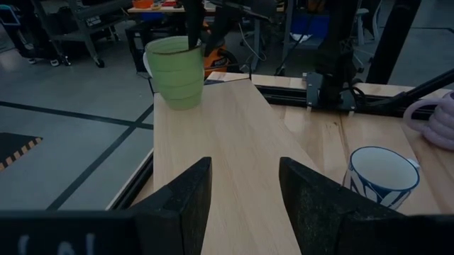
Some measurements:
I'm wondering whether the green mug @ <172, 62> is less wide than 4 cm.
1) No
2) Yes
1) No

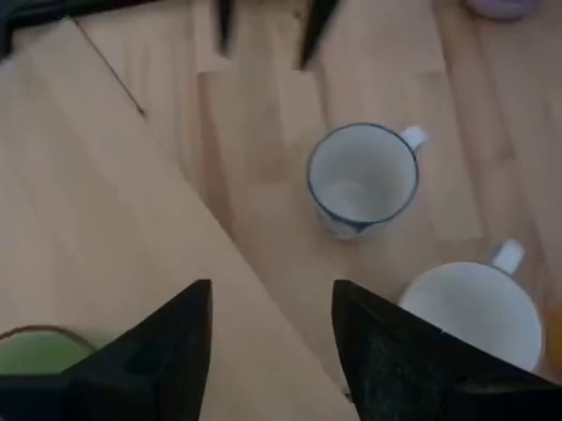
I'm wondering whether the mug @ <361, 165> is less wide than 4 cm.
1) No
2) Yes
1) No

